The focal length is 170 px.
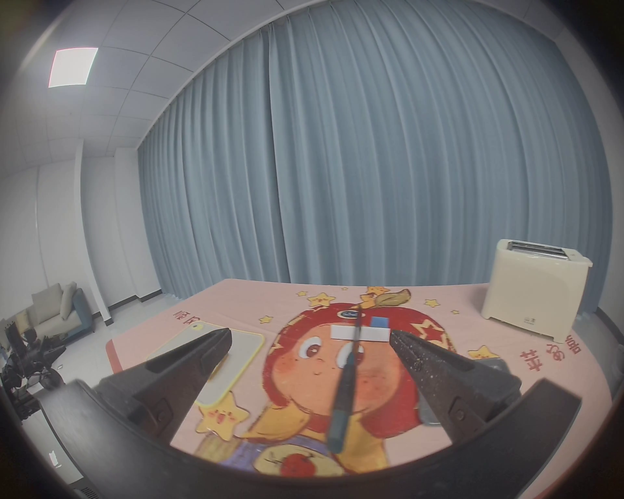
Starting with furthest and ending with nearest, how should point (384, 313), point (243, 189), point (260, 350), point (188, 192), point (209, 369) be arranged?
point (188, 192) > point (243, 189) > point (384, 313) > point (260, 350) > point (209, 369)

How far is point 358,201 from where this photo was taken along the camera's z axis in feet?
3.070

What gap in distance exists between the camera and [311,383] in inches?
8.86

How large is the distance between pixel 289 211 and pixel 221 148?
2.905ft

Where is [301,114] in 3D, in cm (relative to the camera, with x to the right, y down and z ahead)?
(-6.8, -85.3, 89.1)

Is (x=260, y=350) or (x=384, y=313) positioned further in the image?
(x=384, y=313)

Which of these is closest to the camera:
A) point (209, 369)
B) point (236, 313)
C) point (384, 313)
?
point (209, 369)

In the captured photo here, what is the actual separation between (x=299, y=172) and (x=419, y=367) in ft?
3.695

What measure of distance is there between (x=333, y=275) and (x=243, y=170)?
1.038 meters

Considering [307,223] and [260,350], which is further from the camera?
[307,223]

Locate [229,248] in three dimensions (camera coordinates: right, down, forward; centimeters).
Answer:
(-75.5, -1.0, 144.9)

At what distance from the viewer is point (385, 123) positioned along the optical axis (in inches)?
29.68

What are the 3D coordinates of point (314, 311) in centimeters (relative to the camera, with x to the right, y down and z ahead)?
(0.6, 16.3, 43.1)

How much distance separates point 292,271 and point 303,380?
0.945m

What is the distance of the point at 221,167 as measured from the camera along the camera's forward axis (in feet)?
4.154

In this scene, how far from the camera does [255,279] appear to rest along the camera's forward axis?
140.1 cm

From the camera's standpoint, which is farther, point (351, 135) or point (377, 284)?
point (377, 284)

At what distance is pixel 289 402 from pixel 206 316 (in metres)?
0.381

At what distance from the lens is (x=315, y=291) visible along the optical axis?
0.544m

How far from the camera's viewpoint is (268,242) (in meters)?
1.225

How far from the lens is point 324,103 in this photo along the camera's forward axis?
84.5 centimetres

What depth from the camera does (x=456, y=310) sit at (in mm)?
313

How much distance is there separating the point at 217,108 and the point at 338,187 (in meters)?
1.396
